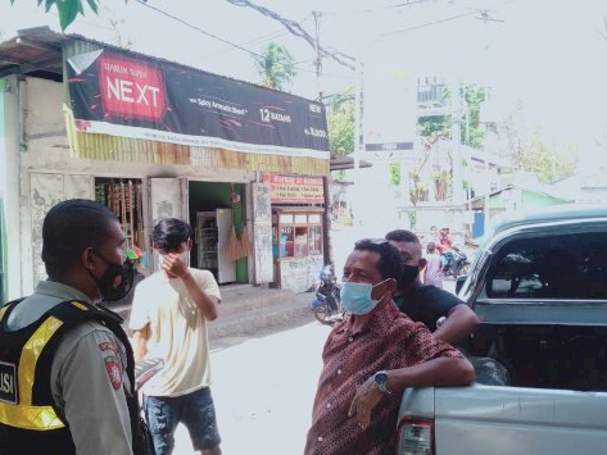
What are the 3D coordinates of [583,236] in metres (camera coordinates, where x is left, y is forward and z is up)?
(-1.55, 3.59, -0.05)

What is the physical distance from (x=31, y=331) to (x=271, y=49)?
107 ft

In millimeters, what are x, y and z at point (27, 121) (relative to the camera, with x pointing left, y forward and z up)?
(3533, 7751, 1366)

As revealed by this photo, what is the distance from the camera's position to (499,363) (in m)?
3.16

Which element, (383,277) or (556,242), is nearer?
(383,277)

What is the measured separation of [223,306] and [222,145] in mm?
2857

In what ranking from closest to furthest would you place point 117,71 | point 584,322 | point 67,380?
point 67,380 < point 584,322 < point 117,71

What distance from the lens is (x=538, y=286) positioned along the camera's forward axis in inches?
147

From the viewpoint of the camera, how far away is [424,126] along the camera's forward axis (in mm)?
39353

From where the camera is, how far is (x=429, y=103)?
99.7ft

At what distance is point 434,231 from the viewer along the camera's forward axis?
20.8 meters

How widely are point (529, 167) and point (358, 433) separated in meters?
46.1

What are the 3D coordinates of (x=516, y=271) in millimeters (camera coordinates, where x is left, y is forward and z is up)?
(-1258, 3797, -259)

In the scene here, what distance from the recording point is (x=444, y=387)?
6.53ft

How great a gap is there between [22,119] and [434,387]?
7174 mm

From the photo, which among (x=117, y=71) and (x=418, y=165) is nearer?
(x=117, y=71)

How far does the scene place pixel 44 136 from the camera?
7725 mm

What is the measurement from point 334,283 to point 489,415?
9.08 m

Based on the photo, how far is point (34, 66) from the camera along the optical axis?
7385 mm

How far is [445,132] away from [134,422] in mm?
36361

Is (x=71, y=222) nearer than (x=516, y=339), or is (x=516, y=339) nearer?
(x=71, y=222)

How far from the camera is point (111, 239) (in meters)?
1.66

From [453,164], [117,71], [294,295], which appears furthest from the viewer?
[453,164]
